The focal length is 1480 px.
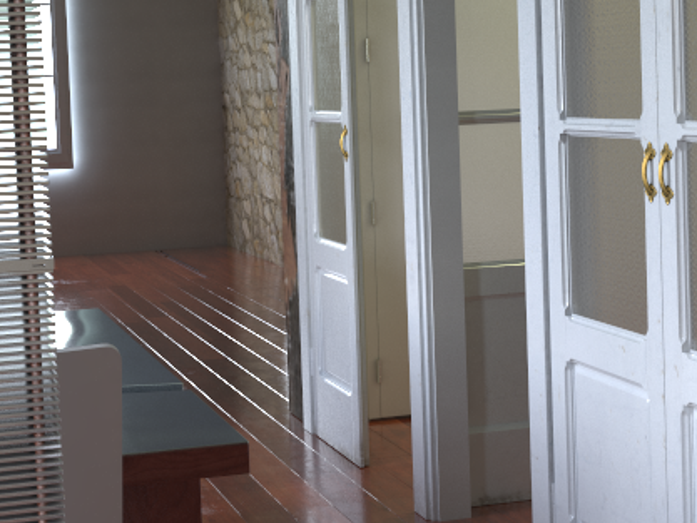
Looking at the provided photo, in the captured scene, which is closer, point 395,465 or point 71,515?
point 71,515

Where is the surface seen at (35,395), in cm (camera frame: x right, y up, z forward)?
(-37, -16, 176)

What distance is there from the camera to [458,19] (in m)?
4.36

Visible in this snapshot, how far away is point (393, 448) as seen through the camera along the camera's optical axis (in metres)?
5.23

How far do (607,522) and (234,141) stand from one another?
27.3 ft

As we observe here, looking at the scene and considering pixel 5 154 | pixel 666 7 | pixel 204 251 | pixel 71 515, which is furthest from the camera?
pixel 204 251

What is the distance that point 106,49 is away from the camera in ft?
37.3

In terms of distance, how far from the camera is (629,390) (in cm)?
323

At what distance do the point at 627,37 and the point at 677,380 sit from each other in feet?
2.34

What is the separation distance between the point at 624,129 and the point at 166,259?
26.5ft

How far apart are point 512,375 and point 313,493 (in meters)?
0.73

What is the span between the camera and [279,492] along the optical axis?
4.72 meters

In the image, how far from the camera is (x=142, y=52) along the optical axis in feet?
37.6

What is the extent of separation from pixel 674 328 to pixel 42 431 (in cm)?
160

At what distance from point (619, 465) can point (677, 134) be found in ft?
2.57

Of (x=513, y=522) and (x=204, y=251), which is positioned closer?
(x=513, y=522)

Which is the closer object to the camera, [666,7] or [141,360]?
[666,7]

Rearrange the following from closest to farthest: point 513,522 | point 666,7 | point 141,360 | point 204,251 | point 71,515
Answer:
point 71,515, point 666,7, point 141,360, point 513,522, point 204,251

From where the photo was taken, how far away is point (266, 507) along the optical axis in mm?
4566

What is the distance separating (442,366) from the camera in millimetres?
4333

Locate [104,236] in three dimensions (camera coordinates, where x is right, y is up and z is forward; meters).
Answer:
(-1.91, 0.20, 11.51)

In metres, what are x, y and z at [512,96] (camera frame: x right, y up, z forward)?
(0.49, 0.50, 4.43)

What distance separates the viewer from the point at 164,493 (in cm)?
305
